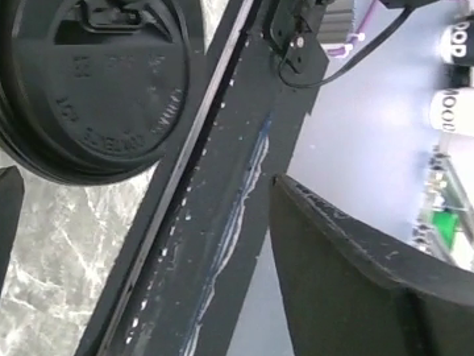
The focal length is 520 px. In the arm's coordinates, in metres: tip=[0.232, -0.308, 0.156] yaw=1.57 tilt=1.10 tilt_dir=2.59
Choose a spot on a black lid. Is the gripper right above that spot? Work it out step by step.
Black lid: pixel (90, 79)
Where the gripper would land: (89, 175)
Error right in the picture ≈ -0.006 m
Error up in the picture ≈ 0.030 m
Picture right, in the arm's axes = (cos(yaw), sin(yaw)) = (cos(1.57), sin(1.57)) = (0.001, 1.000)
Picture up, in the arm's axes = (-sin(yaw), cos(yaw)) = (-1.000, 0.001)
Move = error right * picture right + error up * picture up = -0.006 * (0.001, 1.000) + 0.030 * (-1.000, 0.001) = (-0.030, -0.006) m
Target = tip + move = (0.232, -0.308) + (-0.030, -0.006) = (0.202, -0.314) m
Distance to move = sqrt((-0.030)^2 + (-0.006)^2) = 0.031 m
Lined up (within 0.02 m)? 0.031 >= 0.02, so no
